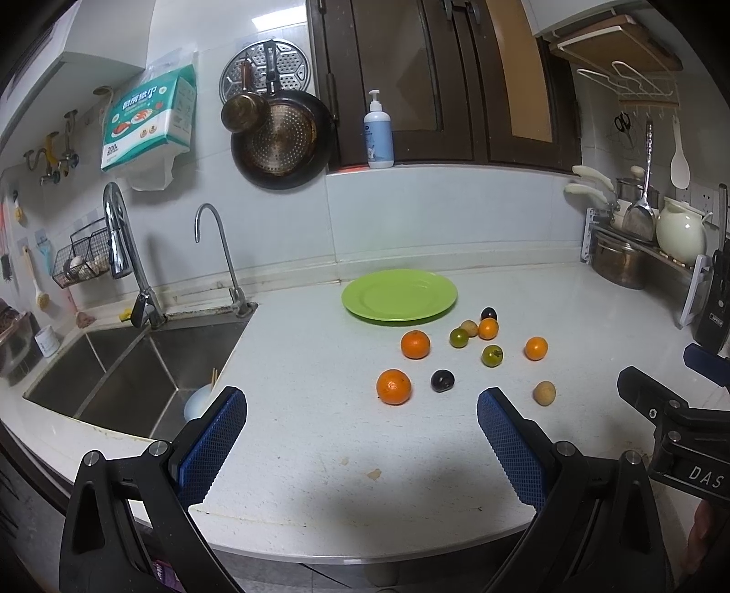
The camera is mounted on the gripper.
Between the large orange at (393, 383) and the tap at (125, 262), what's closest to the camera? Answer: The large orange is closer.
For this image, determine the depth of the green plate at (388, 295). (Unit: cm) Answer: About 54.6 centimetres from the camera.
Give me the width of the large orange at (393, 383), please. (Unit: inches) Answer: Probably around 1.5 inches.
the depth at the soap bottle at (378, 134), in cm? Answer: Depth: 51.2 centimetres.
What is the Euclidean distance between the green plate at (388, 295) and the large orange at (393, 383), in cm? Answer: It comes to 27.5 centimetres.
